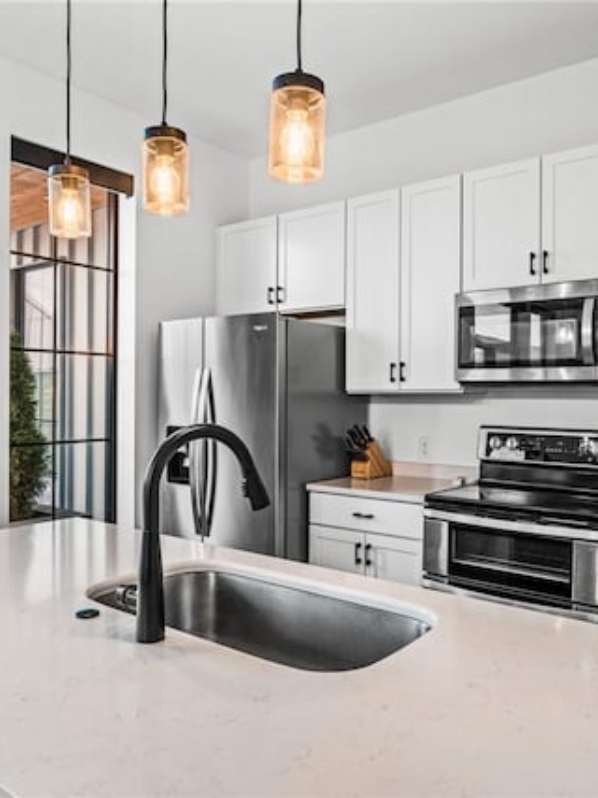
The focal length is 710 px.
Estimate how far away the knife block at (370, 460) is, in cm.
366.4
